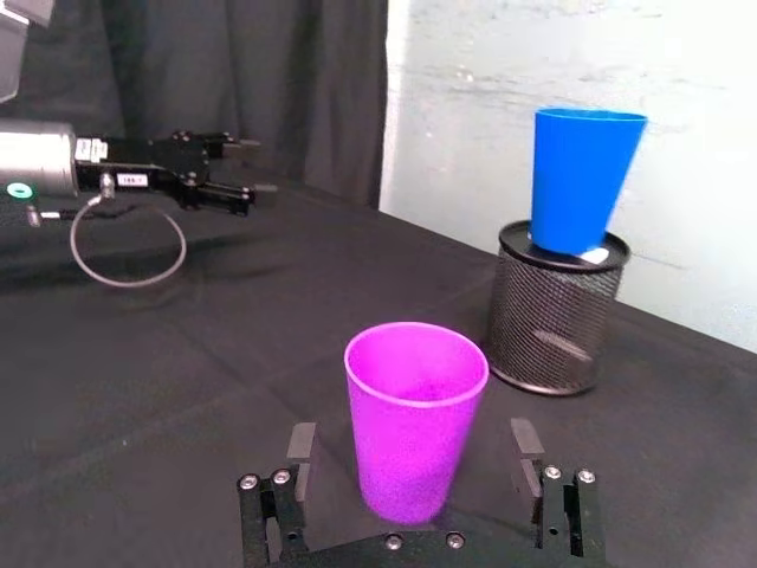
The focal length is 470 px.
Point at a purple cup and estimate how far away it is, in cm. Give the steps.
Location: (416, 375)
Edge pixels: (367, 504), (430, 324)
Apparent size = sqrt((430 - 367)**2 + (504 - 324)**2) = 191 px
Real size ~ 9.4 cm
Distance from the camera = focal length * real size / apparent size = 470 * 9.4 / 191 = 23.1 cm
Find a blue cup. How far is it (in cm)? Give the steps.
Location: (584, 148)
Edge pixels: (534, 179), (621, 184)
Apparent size = sqrt((621 - 534)**2 + (184 - 179)**2) = 87 px
Real size ~ 4.9 cm
Distance from the camera = focal length * real size / apparent size = 470 * 4.9 / 87 = 26.5 cm
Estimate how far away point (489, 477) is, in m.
0.25
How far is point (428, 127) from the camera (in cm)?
95.3
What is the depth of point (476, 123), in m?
0.87
